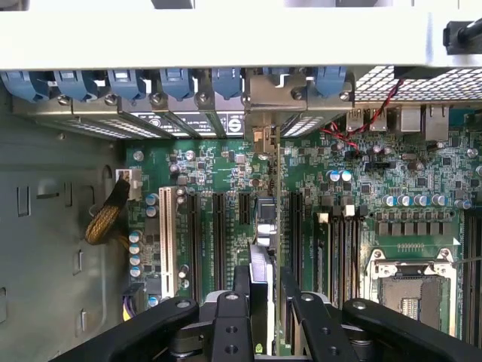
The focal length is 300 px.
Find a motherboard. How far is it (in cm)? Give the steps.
Position in the image: (373, 222)
Opposite edges: (129, 228), (465, 228)
Span in the image = 465 - 129 = 336 px
Actual span ≈ 27.5 cm
Depth = focal length * actual span / span in the image = 300 * 27.5 / 336 = 24.6 cm
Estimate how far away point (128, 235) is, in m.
0.243
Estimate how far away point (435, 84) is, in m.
0.157
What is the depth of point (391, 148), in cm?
23.7
